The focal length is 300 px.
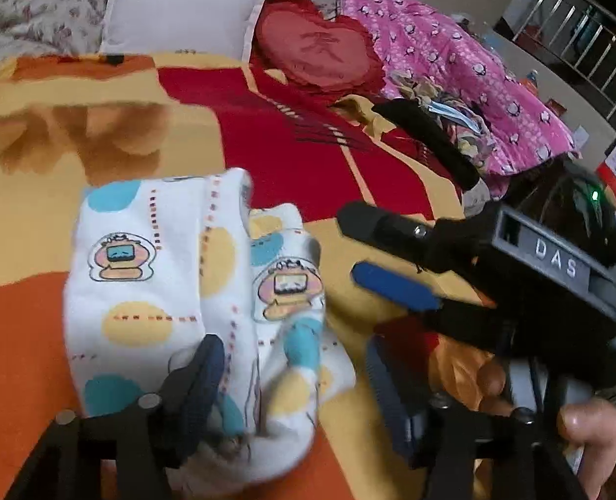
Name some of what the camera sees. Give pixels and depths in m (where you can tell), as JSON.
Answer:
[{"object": "red heart cushion", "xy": [318, 49], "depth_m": 0.673}, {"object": "floral quilt", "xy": [52, 5]}, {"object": "pink printed quilt", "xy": [446, 54], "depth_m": 0.835}, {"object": "white pillow", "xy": [180, 15], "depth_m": 0.466}, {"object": "folded baby garment", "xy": [180, 296], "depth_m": 0.122}]

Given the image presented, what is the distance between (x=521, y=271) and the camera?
0.087 meters

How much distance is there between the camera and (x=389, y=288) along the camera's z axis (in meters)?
0.185

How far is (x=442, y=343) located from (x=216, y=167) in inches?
10.15

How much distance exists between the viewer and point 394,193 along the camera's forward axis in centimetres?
31.5

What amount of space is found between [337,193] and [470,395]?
234 millimetres

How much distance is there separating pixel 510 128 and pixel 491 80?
0.180m

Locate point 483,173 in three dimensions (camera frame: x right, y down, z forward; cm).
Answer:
(50.9, -22.5, 75.4)

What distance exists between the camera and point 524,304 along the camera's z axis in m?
0.110

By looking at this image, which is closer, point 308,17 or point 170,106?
point 170,106

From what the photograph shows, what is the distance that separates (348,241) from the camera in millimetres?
263

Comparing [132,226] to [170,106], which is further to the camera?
[170,106]

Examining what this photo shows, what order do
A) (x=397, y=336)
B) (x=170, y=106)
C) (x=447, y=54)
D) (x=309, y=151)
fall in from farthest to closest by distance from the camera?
(x=447, y=54)
(x=309, y=151)
(x=397, y=336)
(x=170, y=106)

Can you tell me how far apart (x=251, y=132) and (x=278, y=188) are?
0.055 metres

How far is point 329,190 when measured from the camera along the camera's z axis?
0.885 ft

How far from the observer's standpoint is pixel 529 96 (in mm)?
674

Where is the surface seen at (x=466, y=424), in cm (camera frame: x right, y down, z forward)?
(4.4, 4.7, 6.4)

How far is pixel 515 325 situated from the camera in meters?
0.135
